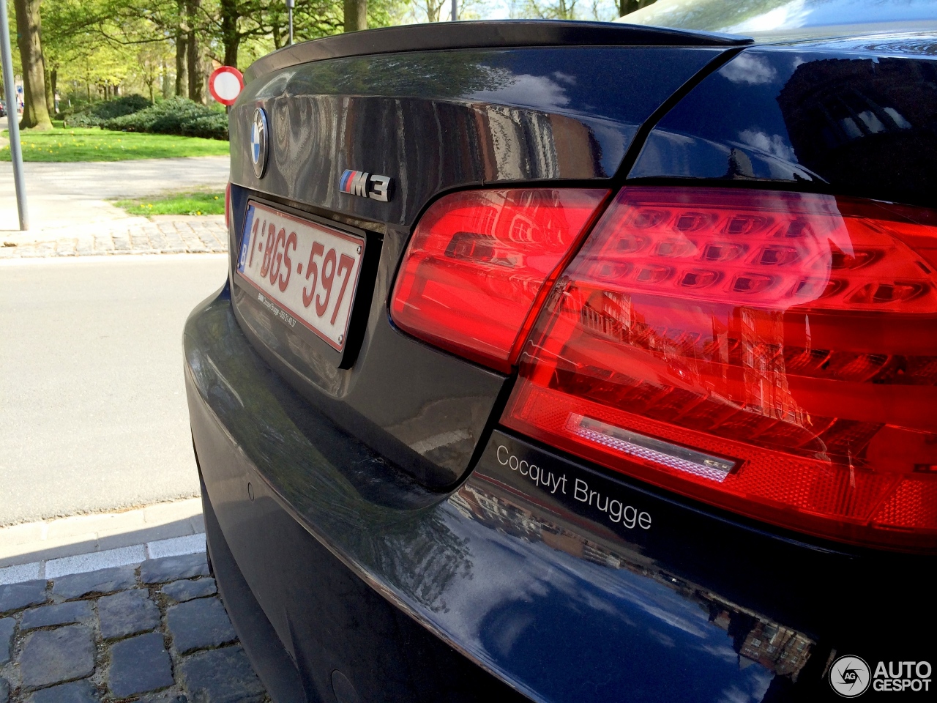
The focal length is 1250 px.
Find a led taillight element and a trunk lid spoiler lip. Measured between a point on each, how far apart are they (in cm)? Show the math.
Led taillight element: pixel (488, 267), depth ~ 111.2 cm
Trunk lid spoiler lip: pixel (484, 39), depth ~ 118.3 cm
Offset across the image ~ 22.0 cm
Depth offset = 118.3 - 111.2 = 7.1 cm
Straight-line distance = sqrt(offset across the image**2 + depth offset**2) = sqrt(22.0**2 + 7.1**2) = 23.1 cm
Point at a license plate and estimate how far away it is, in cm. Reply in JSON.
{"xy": [301, 270], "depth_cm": 144.4}
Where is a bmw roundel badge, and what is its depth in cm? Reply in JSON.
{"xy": [258, 141], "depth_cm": 149.0}
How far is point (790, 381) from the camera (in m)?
0.977
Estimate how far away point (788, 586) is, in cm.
96.7
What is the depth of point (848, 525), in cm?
97.2
